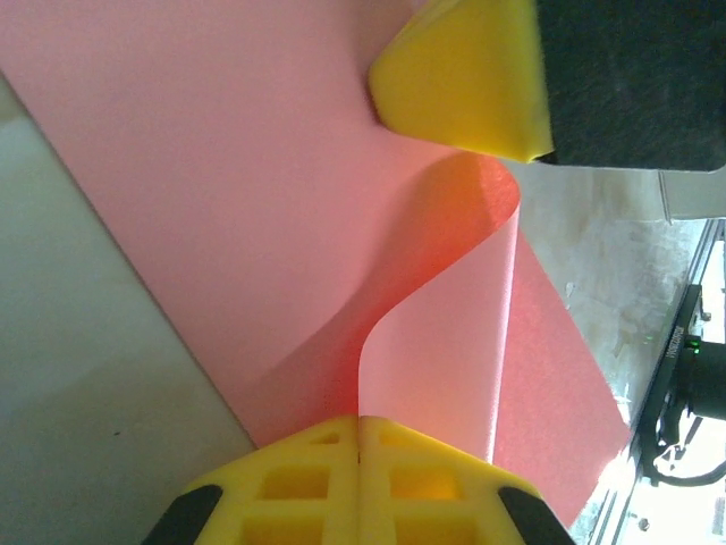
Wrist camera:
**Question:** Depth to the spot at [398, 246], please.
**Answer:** 4.5 in

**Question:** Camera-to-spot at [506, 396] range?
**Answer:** 6.1 in

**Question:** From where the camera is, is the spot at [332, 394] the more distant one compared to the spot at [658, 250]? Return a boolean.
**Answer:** false

